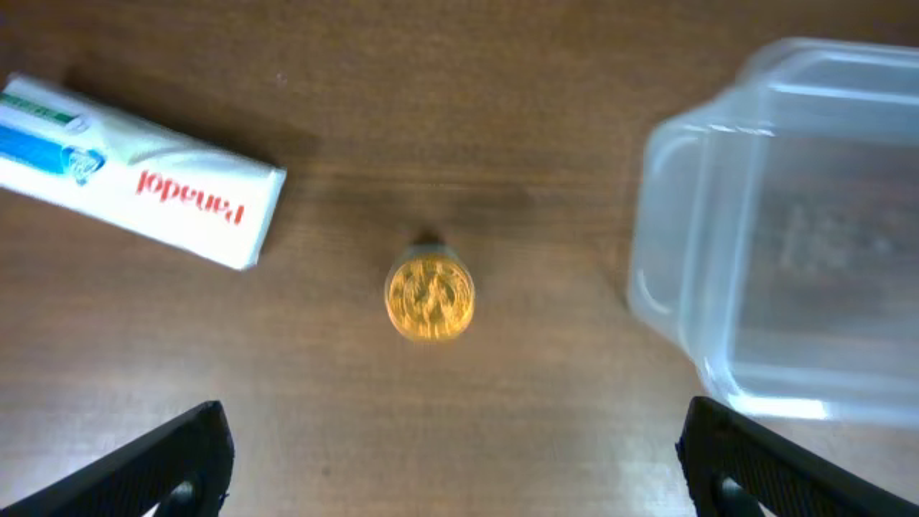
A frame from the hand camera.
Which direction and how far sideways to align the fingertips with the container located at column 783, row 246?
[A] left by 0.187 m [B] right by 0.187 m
B
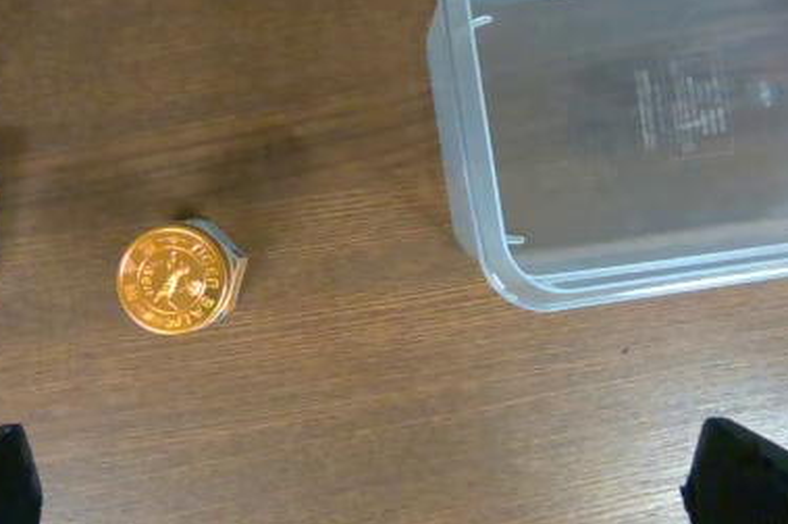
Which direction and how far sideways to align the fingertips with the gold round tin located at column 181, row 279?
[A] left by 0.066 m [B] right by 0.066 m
A
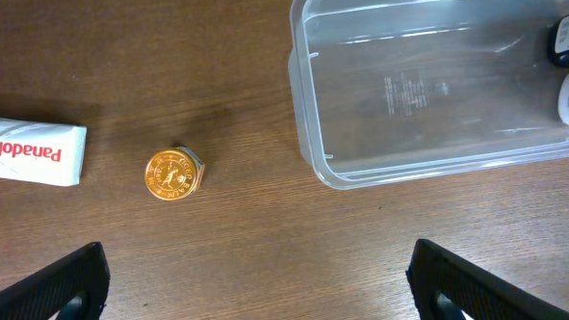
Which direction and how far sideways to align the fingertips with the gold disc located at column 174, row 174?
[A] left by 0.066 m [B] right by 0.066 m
A
